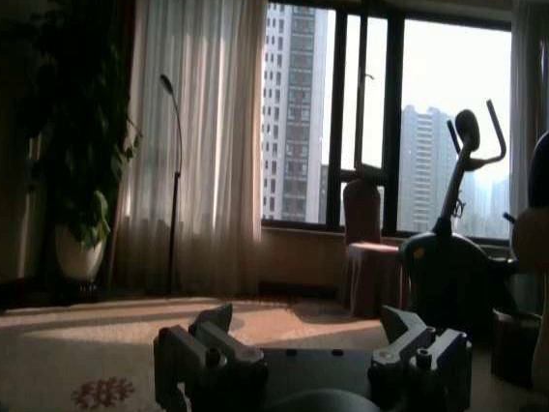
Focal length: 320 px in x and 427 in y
### Estimate the distance between the camera and the spot at column 158, row 29. Roughly is fine. Say it as you would aloud.
ten feet

### Give the depth of the spot at column 449, row 261 relative to the camera. Roughly is fine. Say it as you would aloud.
seven feet

### How far from the camera would you say the spot at column 147, row 206 is? Roughly is fine. Say it as you would aloud.
ten feet

